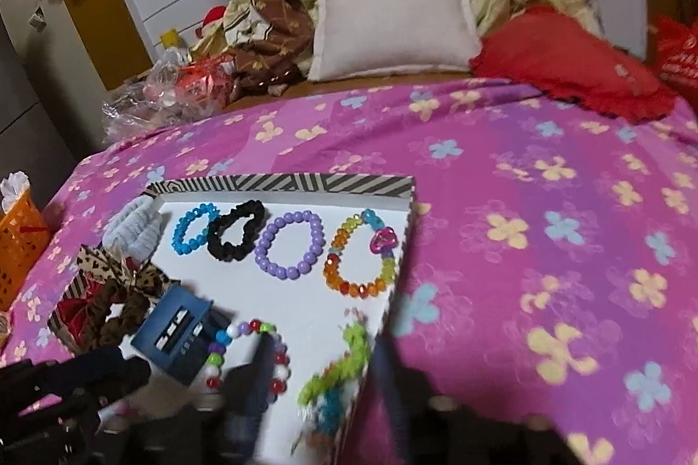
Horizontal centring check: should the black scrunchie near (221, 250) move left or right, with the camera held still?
right
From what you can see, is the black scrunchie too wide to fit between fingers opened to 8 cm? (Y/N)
N
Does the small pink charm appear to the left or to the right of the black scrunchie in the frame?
right
